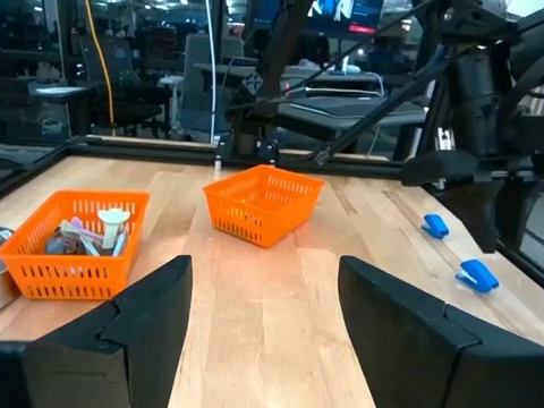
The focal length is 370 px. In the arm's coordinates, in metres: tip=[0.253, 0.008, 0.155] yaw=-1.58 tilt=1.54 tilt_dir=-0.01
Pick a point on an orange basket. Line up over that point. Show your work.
Orange basket: at (53, 277)
Going straight down, the gripper lands: below the image
Gap right in the image: about -0.160 m
Gap up in the image: about 0.187 m
Image right, in the arm's axes = (cos(yaw), sin(yaw)) = (cos(-1.58), sin(-1.58)) = (-0.009, -1.000)
Image up, in the arm's axes = (-sin(yaw), cos(yaw)) = (1.000, -0.009)
Move = gap right * image right + gap up * image up = -0.160 * (-0.009, -1.000) + 0.187 * (1.000, -0.009) = (0.188, 0.158) m
New position = tip + move = (0.253, 0.008) + (0.188, 0.158) = (0.441, 0.166) m
Length of the move = sqrt(0.188^2 + 0.158^2) = 0.246 m
Lined up before moving (within 0.02 m)? 0.246 >= 0.02, so no
